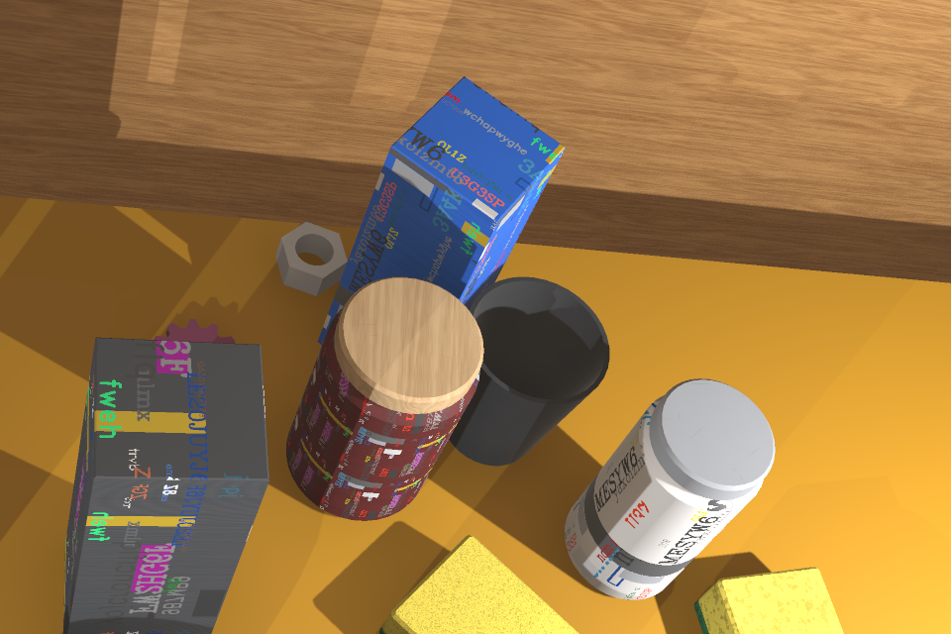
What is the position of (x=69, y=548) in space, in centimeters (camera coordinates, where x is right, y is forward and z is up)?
(-20.6, 73.2, -11.8)

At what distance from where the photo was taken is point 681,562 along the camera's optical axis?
2.681ft

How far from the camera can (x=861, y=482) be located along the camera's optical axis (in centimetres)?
96.3

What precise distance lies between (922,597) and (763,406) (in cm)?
15.9

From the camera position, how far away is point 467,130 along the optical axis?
0.770 meters

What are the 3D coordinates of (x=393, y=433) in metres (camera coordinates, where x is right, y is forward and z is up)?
(-0.043, 0.750, -0.061)

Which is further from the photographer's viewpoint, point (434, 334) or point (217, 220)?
point (217, 220)

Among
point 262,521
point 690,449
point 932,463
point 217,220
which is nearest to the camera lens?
point 690,449

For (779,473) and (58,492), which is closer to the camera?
(58,492)

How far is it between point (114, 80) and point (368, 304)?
0.401 meters

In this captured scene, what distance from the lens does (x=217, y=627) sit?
77.8 centimetres

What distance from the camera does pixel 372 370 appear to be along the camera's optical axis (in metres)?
0.732

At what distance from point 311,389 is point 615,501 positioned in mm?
179

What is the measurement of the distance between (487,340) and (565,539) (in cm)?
12.9

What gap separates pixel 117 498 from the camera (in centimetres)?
59.8

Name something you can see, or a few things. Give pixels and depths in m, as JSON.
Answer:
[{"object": "nut", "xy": [317, 246], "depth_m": 0.929}, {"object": "jar", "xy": [669, 488], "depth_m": 0.759}]

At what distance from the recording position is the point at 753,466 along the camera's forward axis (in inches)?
29.91

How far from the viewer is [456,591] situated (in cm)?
79.8
